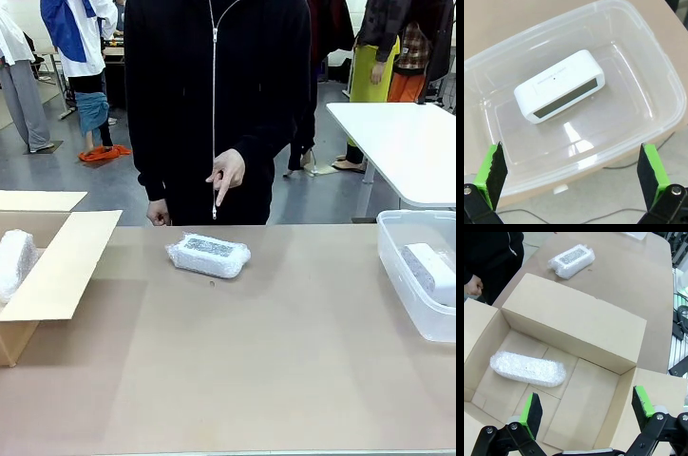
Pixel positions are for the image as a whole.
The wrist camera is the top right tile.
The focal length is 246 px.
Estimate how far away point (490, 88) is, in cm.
43.9
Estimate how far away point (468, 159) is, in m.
0.350
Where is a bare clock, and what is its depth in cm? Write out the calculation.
Pixel: (559, 86)
Edges: (520, 109), (598, 64)
Span in the image = sqrt((598 - 520)^2 + (109 - 64)^2) = 90 px
Actual span ≈ 13.2 cm
Distance from the camera = focal length * actual span / span in the image = 246 * 13.2 / 90 = 36.1 cm
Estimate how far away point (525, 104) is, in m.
0.354
